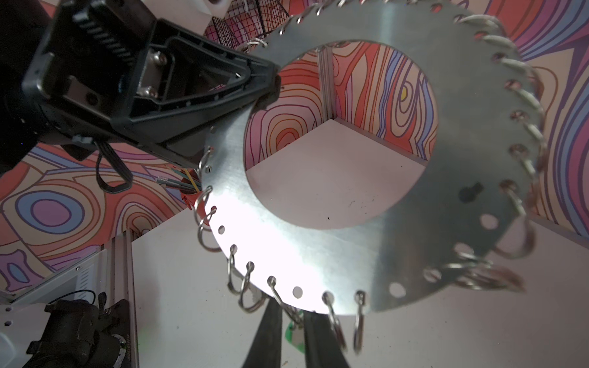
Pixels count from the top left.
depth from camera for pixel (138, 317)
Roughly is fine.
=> 442 mm.
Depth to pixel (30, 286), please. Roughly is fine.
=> 541 mm.
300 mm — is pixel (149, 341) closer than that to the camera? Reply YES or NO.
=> NO.
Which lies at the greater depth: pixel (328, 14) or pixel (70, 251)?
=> Pixel (70, 251).
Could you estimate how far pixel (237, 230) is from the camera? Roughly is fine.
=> 102 mm.
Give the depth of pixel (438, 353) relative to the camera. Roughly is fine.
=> 323 mm.
